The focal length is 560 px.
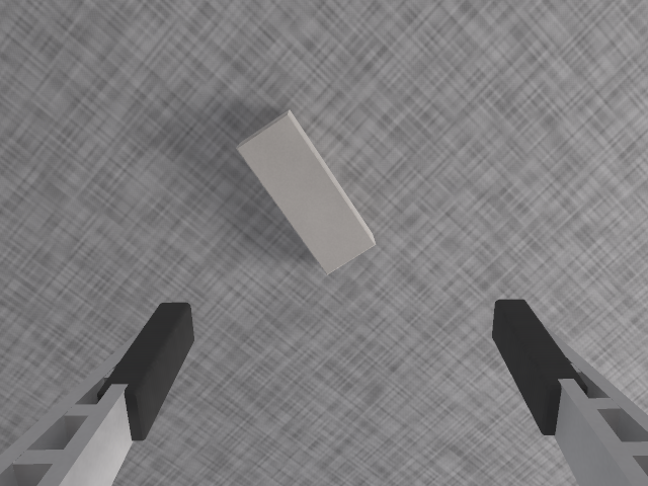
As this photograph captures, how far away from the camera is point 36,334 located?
25.5 cm

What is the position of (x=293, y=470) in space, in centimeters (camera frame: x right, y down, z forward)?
(-1.5, 11.4, 28.1)

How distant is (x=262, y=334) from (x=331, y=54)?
12.5cm

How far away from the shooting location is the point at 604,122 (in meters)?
0.229

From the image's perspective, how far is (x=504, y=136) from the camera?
230mm

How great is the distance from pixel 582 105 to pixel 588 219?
0.163ft

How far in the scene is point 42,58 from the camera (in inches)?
8.58

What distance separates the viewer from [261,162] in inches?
8.51

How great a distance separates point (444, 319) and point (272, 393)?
0.290 feet

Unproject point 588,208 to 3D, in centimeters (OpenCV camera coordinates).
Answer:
(11.6, -1.5, 24.0)

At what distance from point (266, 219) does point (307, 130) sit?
41 millimetres

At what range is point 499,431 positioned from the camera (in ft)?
0.907

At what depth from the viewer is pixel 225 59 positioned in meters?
0.219

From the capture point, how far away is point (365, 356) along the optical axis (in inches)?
10.30

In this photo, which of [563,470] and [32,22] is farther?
[563,470]
